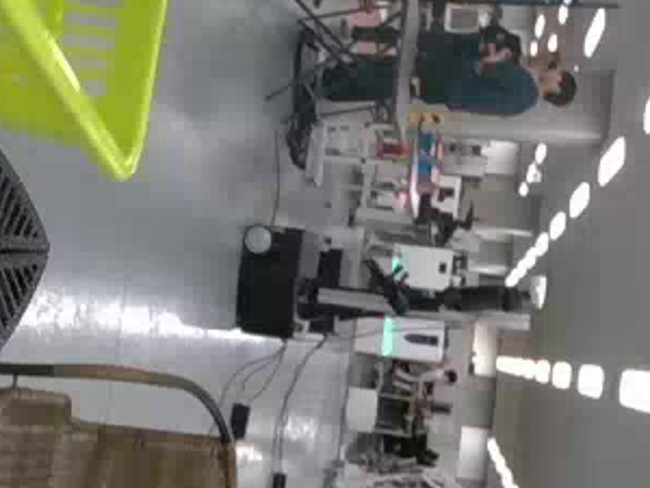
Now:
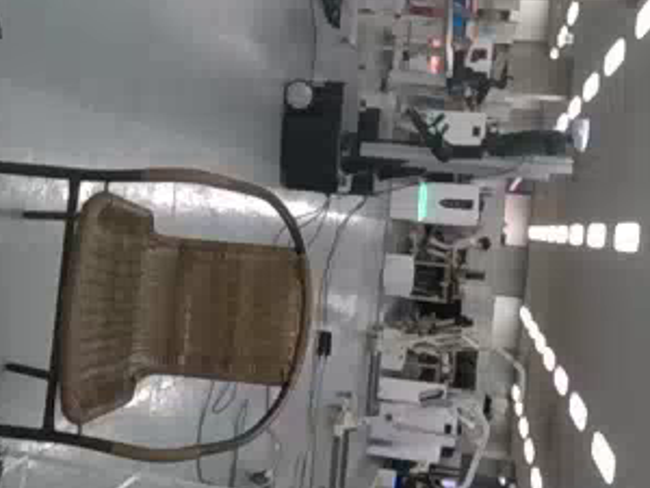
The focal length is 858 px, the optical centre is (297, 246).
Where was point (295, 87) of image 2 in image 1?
[255, 232]
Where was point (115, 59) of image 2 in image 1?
[59, 217]
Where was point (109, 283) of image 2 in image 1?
[13, 479]
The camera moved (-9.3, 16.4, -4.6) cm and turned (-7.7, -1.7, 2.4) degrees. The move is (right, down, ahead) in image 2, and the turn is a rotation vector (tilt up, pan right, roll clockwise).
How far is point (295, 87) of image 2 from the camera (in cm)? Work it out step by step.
Match in image 1: (255, 232)
Lens distortion: small
Corrected for the turn = (255, 232) rotated by (7.7, 1.7, -2.4) degrees = (277, 117)
Shift in y = 117 - 87 = 30 px
Pixels from centre = 117 - 246 = -129 px
Depth = (focal length * move down - pixels from centre * move ahead) / shift = (858 * 16.4 - (-129) * (-4.6)) / 30 = (14071.2 - 593.4) / 30 = 13477.8 / 30 = 449.3 cm
